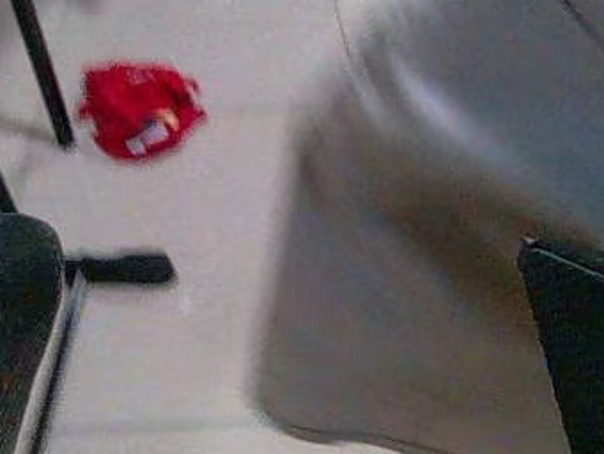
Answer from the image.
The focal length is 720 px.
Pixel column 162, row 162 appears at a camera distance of 112.9 cm.
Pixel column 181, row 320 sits 95.0 cm from the camera.
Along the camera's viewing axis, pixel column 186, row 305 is 96.3 cm out.
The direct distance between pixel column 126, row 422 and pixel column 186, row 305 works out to 17.2 cm.
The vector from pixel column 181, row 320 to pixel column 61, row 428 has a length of 20.1 cm.
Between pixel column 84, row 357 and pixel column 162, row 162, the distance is 34.9 cm.
